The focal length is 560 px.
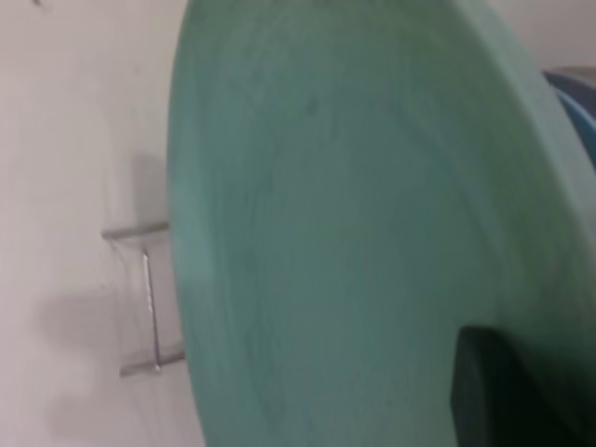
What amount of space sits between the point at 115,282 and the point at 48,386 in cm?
7.0

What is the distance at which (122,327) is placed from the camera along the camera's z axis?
14.08 inches

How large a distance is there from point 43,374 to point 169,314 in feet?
0.265

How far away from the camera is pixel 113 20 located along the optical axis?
37.5 centimetres

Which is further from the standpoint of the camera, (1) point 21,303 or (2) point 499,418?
(1) point 21,303

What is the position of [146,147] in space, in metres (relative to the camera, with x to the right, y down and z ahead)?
(-0.097, -0.053, 0.376)

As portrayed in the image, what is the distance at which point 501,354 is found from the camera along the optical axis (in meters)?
0.108

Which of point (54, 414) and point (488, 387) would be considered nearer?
point (488, 387)

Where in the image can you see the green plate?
[354, 223]

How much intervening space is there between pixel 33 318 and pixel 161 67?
18.1cm

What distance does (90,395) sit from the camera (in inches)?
13.62

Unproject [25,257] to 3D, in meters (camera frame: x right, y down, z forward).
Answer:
(-0.158, 0.017, 0.338)

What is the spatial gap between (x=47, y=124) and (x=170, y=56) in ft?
0.309

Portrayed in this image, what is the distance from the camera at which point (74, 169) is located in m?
0.355

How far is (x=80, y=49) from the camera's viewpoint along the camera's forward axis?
365 millimetres

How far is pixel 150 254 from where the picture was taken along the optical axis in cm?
37.0

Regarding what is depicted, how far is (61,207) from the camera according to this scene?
0.350 m

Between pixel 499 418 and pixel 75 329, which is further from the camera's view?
pixel 75 329
